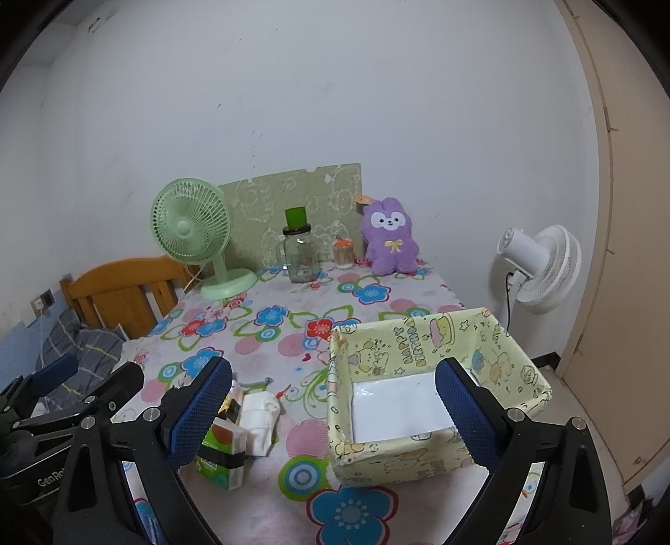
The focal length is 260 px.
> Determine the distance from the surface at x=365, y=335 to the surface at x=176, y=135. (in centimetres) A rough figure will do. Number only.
82
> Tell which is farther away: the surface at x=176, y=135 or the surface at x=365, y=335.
surface at x=176, y=135
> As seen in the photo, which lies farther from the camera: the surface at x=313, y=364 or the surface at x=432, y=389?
surface at x=313, y=364
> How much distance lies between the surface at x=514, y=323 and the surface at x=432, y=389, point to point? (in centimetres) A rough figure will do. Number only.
91
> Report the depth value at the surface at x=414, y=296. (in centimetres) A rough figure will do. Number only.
53
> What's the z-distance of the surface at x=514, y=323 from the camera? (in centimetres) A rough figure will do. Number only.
91
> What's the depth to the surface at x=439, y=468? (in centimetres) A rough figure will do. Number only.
18
